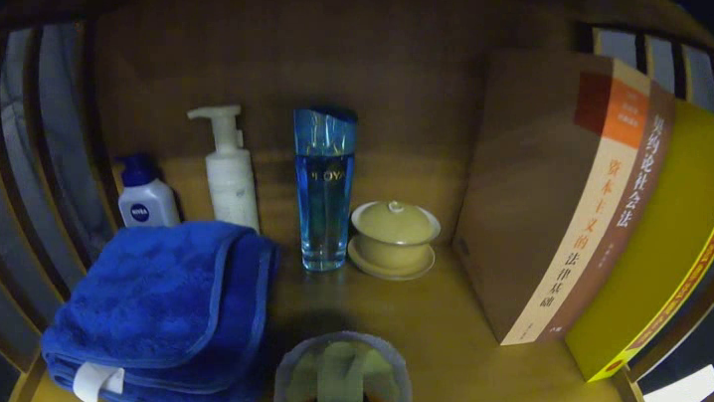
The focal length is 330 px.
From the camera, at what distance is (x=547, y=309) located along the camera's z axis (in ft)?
0.787

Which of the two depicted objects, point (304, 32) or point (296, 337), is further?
point (304, 32)

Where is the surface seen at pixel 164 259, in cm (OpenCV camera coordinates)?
(-15.3, 4.6, 22.3)

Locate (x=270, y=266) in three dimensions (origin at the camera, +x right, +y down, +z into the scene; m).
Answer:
(-0.070, 0.059, 0.253)

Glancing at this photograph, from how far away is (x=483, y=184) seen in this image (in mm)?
330

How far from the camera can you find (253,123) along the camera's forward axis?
13.46 inches

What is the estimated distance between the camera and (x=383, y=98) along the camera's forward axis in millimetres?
341

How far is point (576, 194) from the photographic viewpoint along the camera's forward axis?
0.622 ft

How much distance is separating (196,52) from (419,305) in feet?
1.300

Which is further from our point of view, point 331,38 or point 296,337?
point 331,38

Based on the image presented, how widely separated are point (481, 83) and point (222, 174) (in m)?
0.308

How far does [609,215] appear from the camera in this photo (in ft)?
0.634

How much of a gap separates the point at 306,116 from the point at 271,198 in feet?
0.462

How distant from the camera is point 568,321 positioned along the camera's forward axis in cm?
25.0

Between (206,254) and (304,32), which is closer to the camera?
(206,254)

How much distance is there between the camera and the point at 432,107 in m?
0.348

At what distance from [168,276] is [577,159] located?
0.310m

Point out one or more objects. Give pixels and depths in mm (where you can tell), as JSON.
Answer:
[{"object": "wooden panel", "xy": [305, 41], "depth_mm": 304}, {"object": "wooden countertop", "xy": [484, 400], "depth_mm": 201}, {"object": "tall clear blue bottle", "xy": [325, 186]}, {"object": "folded blue towel", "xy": [161, 315], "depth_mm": 186}, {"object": "blue cap", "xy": [137, 169], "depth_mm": 313}, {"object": "saucer", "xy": [396, 274], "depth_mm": 336}]
